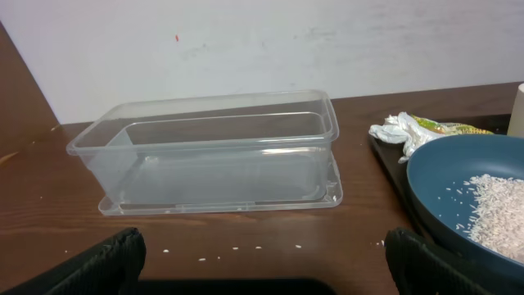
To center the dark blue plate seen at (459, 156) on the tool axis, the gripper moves 24.9 centimeters right and 8.5 centimeters down.
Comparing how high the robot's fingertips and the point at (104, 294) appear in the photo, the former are higher.
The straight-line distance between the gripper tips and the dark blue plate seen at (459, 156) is 34.7 centimeters.
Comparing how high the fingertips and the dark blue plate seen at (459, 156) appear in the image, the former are lower.
